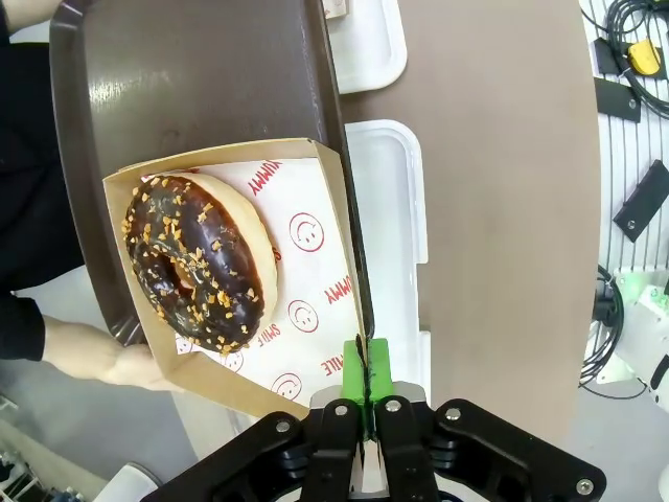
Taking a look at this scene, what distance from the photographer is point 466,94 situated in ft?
1.371

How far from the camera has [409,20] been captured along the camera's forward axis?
0.404 metres

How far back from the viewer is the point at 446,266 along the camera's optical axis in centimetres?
48.7

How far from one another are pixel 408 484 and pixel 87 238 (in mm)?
368

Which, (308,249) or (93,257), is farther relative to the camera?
(93,257)

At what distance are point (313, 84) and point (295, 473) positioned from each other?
0.167 m

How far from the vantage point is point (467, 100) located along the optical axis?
0.420m

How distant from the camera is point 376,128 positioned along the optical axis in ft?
1.411

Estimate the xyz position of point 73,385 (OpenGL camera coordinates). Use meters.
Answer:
(-1.996, -0.998, -2.313)

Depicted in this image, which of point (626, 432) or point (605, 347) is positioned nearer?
point (605, 347)

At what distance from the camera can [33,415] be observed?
2.849 metres

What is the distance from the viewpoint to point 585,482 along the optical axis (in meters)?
0.061

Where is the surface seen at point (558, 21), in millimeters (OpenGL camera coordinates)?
(290, 300, -357)

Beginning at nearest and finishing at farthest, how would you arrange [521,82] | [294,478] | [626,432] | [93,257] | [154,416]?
[294,478] → [93,257] → [521,82] → [626,432] → [154,416]

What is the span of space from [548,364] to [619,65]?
50.5 cm

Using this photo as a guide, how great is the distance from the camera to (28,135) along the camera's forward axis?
40.2 cm

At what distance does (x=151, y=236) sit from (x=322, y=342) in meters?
0.093
